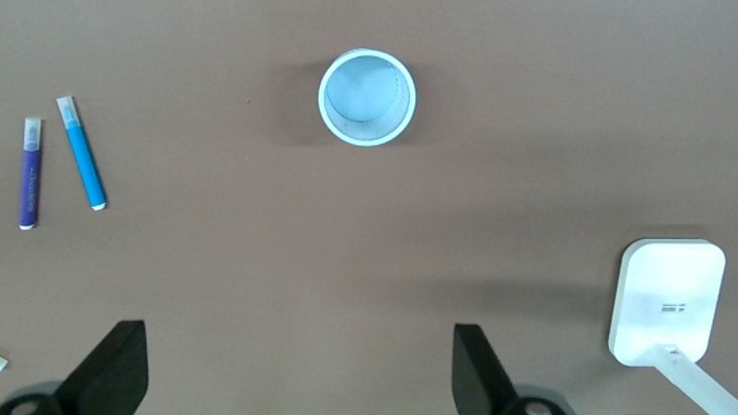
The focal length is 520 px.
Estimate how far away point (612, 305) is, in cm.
63.9
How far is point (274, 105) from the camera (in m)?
0.576
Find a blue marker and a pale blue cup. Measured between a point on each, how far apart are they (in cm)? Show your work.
Blue marker: at (84, 172), depth ≈ 58.4 cm
Pale blue cup: at (369, 98), depth ≈ 56.0 cm
Gap across the image ≈ 33.0 cm
Depth gap = 58.4 - 56.0 = 2.4 cm
Total distance = sqrt(gap across the image^2 + depth gap^2) = sqrt(33.0^2 + 2.4^2) = 33.1 cm
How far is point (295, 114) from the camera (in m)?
0.579
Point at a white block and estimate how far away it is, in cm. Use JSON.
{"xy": [667, 301], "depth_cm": 61.6}
